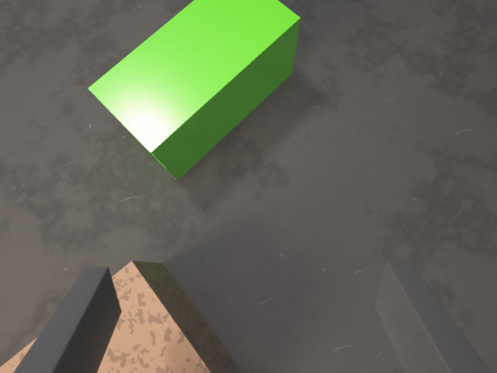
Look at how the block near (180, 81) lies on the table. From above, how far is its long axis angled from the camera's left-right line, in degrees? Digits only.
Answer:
45
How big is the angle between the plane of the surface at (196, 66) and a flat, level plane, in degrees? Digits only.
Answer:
0
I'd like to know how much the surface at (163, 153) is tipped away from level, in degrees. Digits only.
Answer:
90
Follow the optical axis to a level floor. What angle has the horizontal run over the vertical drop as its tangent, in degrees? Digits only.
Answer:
15
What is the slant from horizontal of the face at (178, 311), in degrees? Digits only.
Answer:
90
